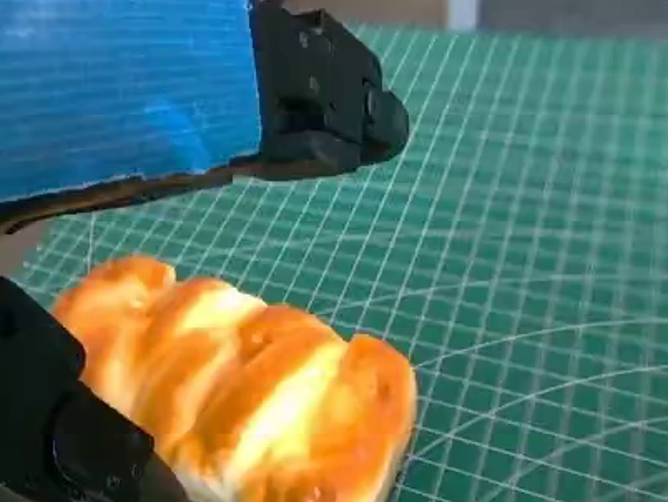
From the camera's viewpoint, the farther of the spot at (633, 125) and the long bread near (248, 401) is the spot at (633, 125).
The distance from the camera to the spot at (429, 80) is 0.299 metres.
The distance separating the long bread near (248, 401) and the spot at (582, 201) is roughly 0.149 metres.
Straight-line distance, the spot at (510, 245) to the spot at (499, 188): 0.028 metres.
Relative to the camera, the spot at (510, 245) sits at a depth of 0.233 metres.
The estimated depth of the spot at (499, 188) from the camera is 0.251 metres.
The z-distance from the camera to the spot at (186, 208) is 0.264 metres.
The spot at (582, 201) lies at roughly 0.242 metres from the camera.
